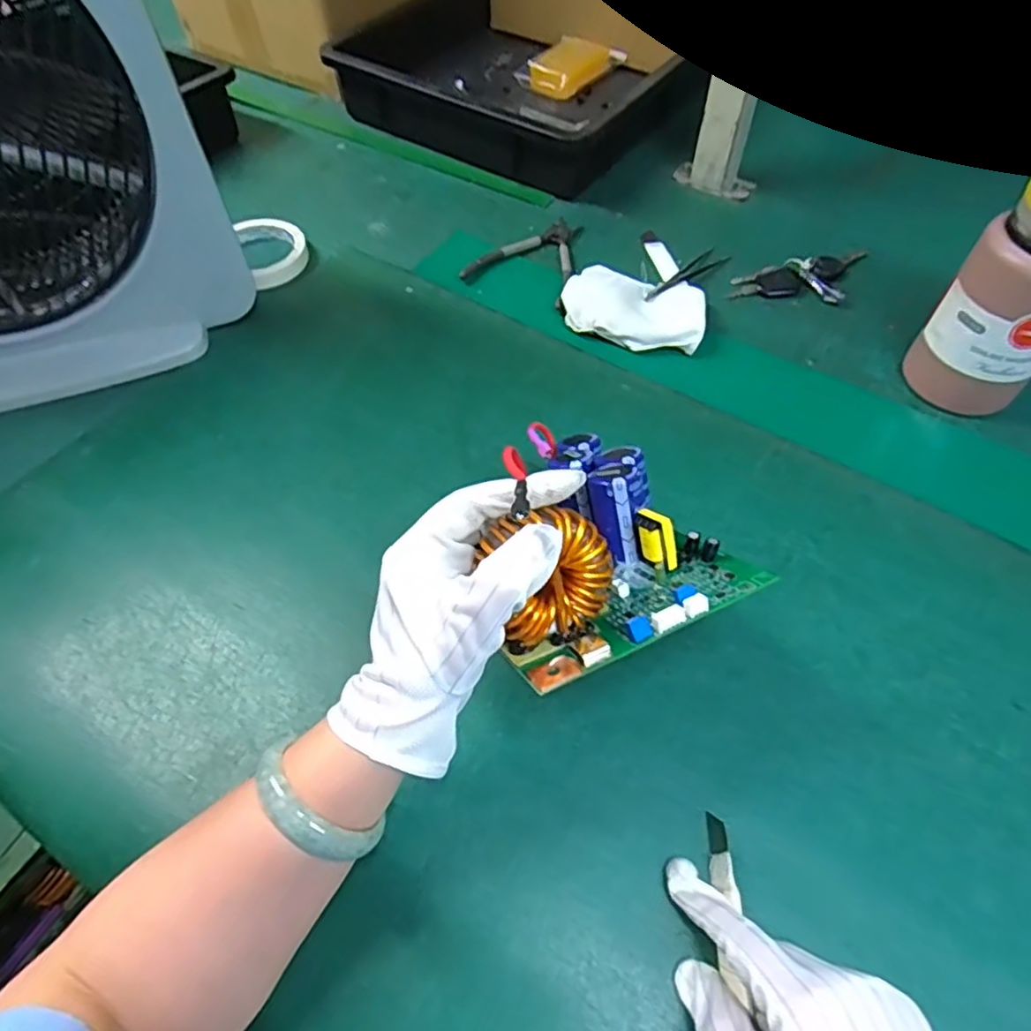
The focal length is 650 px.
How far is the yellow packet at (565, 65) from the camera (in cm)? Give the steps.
Endpoints: (516, 76), (627, 54)
True size ~ 14.8 cm
Size in the image = sqrt((627 - 516)**2 + (76 - 54)**2) = 113 px
Depth = focal length * true size / size in the image = 650 * 14.8 / 113 = 85.1 cm
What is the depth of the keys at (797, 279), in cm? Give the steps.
Endpoints: (728, 296), (866, 255)
True size ~ 13.9 cm
Size in the image = sqrt((866 - 728)**2 + (296 - 255)**2) = 144 px
Depth = focal length * true size / size in the image = 650 * 13.9 / 144 = 62.7 cm
